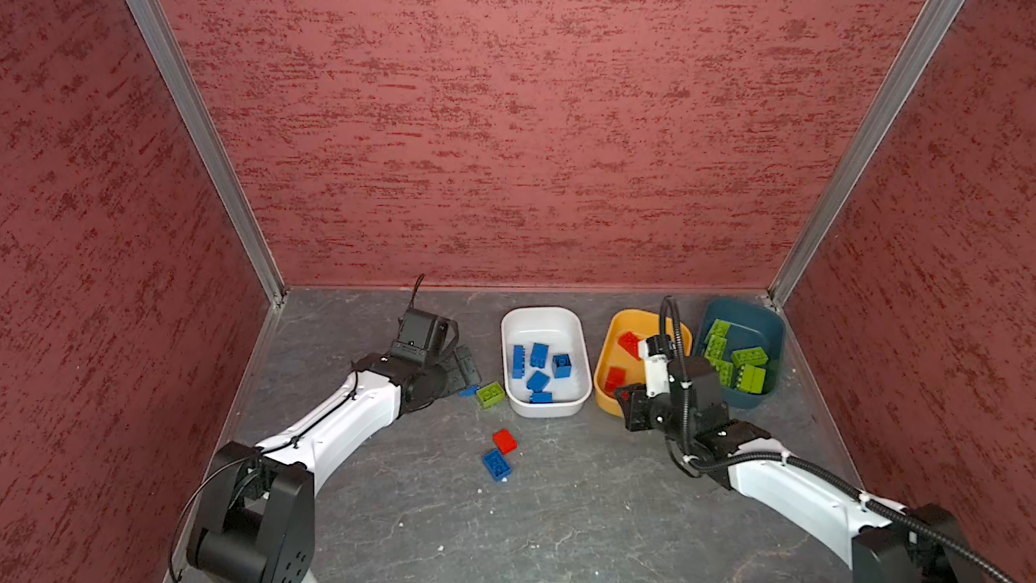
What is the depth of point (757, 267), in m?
1.231
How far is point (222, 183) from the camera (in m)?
1.025
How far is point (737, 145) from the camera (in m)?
0.984
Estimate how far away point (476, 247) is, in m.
1.172
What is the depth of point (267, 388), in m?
1.066
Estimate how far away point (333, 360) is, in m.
1.113
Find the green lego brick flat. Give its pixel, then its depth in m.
(751, 356), 1.098 m
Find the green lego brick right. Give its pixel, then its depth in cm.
(719, 333), 113.6 cm
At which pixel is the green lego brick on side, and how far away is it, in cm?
(751, 379), 104.4 cm
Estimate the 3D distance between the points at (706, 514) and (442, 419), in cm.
50.2
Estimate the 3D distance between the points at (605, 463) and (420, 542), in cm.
35.4
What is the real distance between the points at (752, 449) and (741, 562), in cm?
35.0
